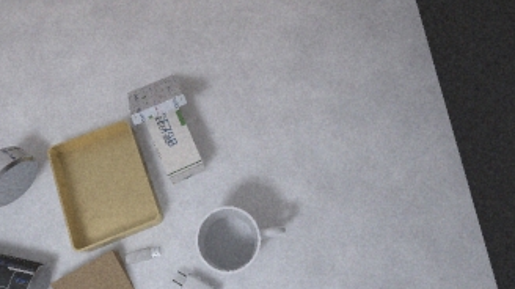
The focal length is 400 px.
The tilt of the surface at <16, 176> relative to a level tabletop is 90 degrees.
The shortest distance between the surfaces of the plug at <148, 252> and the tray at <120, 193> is 2.1 cm.
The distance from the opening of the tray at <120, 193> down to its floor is 3.4 cm.
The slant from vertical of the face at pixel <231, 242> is 90 degrees.
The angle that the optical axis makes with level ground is 74 degrees.
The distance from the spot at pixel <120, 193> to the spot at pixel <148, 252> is 9.6 cm.
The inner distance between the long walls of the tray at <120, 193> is 11.7 cm.
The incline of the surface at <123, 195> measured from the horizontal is 0 degrees.
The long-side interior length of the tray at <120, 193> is 15.2 cm.
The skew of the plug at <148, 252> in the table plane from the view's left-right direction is 15 degrees.
